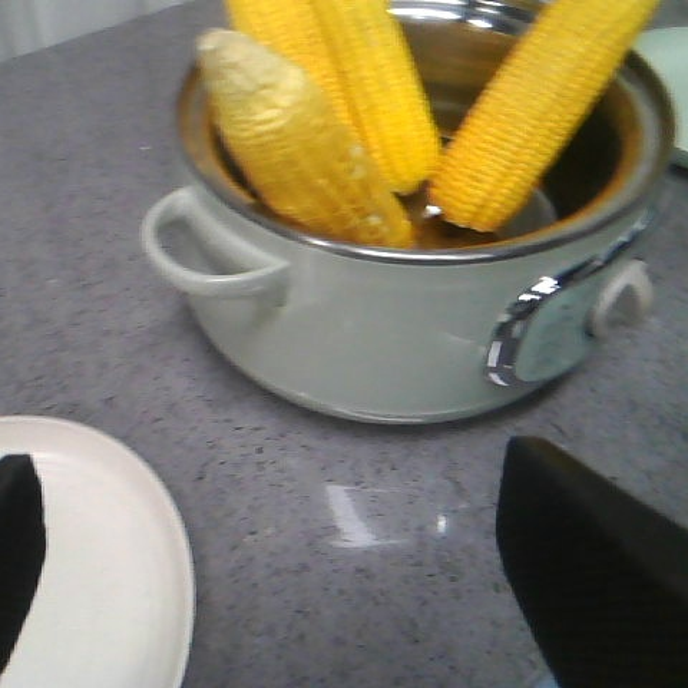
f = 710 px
> Tell me which is farther from the gripper's fingertips, the corn or the cream plate at column 109, row 617.
corn
> From the camera's view, to reach the cream plate at column 109, row 617, which way must the pot at column 364, row 333 travel horizontally?
left
> would the gripper's fingertips end up beyond the pot at column 364, row 333 after going 10cm forward? Answer yes or no.
No
> For reaching the cream plate at column 109, row 617, does the pot at column 364, row 333 go up or down in the picture?
down
